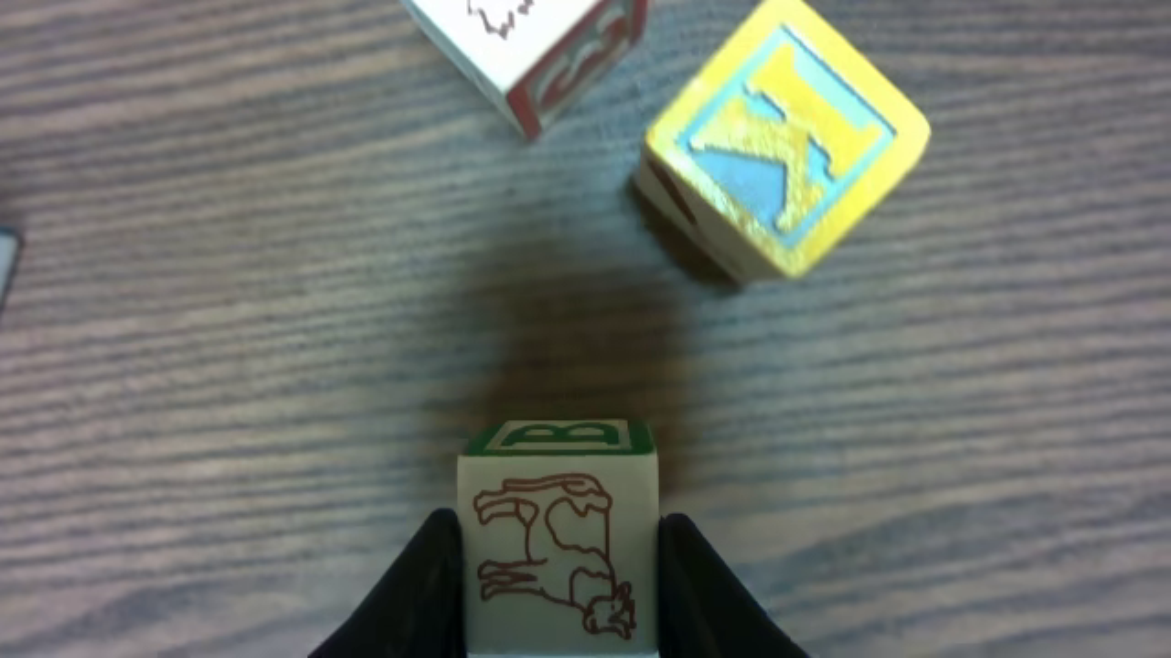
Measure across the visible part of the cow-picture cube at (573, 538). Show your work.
True size ≈ 2.7 cm
Edges: (463, 538), (655, 538)
Apparent size = 655 − 463 = 192 px
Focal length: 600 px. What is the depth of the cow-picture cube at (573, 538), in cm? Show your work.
Depth = focal length × true size ÷ apparent size = 600 × 2.7 ÷ 192 = 8.4 cm
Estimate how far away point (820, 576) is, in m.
0.116
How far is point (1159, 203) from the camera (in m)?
0.110
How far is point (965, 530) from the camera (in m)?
0.114
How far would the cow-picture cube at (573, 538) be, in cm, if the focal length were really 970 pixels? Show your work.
Depth = focal length × true size ÷ apparent size = 970 × 2.7 ÷ 192 = 13.6 cm
